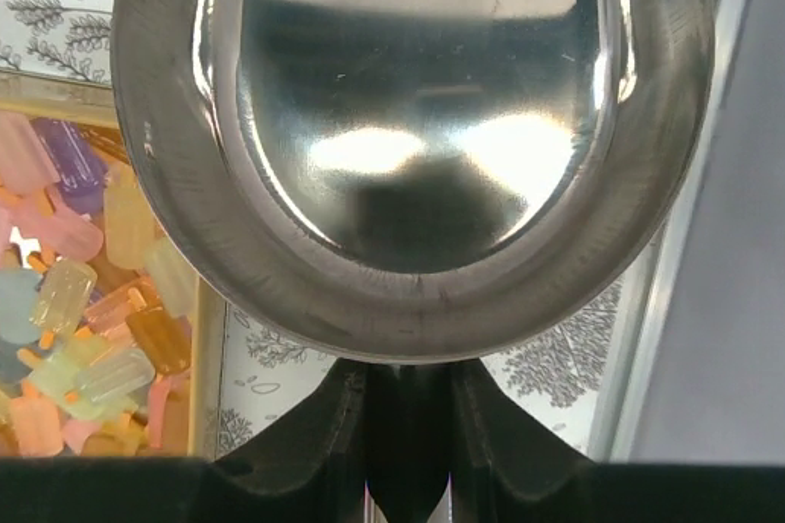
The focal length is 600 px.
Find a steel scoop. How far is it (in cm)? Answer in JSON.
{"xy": [409, 125], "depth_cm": 12.8}
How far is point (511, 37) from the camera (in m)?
0.128
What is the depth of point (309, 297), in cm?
12.3
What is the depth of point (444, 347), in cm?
11.9
